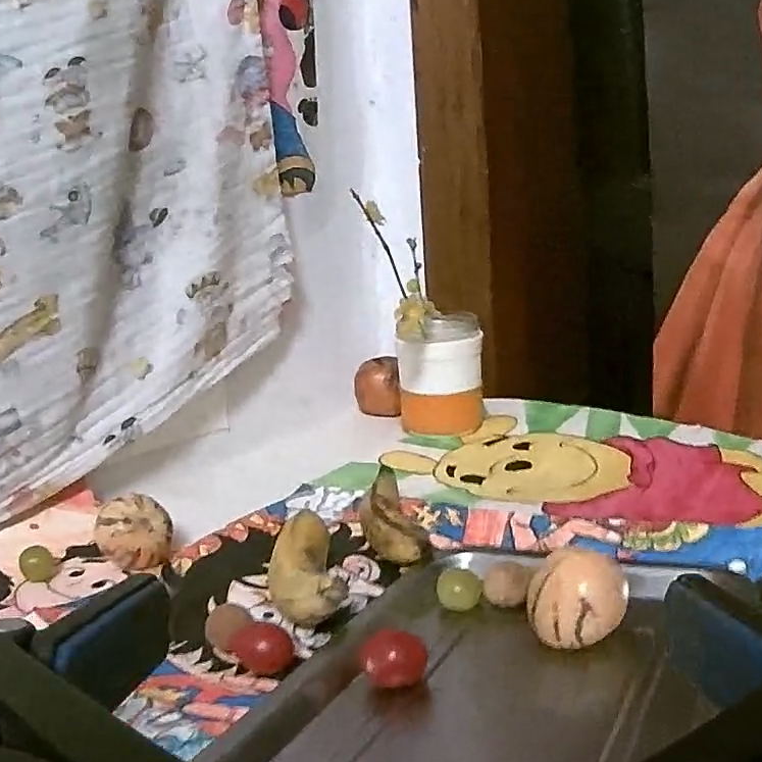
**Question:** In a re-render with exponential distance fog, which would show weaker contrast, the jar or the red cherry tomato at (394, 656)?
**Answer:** the jar

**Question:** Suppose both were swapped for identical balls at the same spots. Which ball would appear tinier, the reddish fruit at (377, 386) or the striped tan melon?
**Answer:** the reddish fruit

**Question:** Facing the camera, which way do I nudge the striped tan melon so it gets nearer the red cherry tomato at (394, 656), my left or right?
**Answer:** right

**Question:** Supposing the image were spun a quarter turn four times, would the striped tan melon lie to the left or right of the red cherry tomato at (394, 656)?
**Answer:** right

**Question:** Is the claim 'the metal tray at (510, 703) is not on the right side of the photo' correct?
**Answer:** no

